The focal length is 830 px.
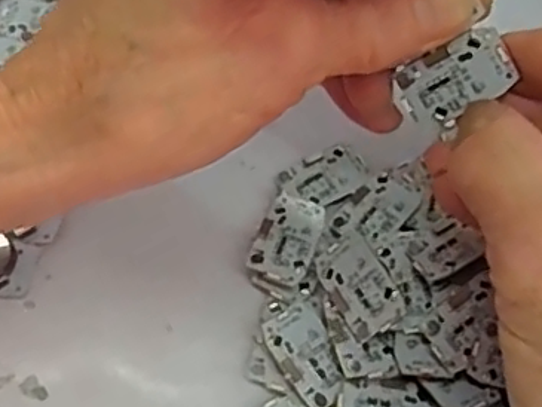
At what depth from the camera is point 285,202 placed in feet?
0.846

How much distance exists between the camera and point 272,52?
16.8cm

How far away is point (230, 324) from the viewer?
247 mm

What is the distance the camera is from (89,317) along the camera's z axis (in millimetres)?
247

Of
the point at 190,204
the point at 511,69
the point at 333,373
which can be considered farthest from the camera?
the point at 190,204

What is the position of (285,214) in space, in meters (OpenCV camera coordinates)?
(0.005, 0.003, 0.255)

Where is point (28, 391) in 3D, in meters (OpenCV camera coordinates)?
(-0.068, 0.053, 0.238)

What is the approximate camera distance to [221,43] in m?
0.166

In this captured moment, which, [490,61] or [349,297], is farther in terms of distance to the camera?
[349,297]

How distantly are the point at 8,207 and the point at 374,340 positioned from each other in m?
0.105

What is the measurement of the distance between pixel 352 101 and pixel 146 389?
0.100 m

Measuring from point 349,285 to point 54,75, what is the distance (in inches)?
3.99

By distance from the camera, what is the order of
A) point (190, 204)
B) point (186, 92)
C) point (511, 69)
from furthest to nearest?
1. point (190, 204)
2. point (511, 69)
3. point (186, 92)

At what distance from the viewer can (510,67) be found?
202 millimetres

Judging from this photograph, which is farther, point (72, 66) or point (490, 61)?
point (490, 61)

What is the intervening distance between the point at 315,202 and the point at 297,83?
0.293 feet

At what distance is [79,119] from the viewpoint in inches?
6.92

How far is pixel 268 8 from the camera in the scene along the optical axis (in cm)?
16.5

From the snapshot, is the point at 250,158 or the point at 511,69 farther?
the point at 250,158

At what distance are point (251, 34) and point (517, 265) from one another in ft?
0.228

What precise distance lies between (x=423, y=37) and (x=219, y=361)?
0.109 m

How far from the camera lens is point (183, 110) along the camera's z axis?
172 millimetres

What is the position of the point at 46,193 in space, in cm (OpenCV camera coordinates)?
(-4.9, -0.2, 18.6)
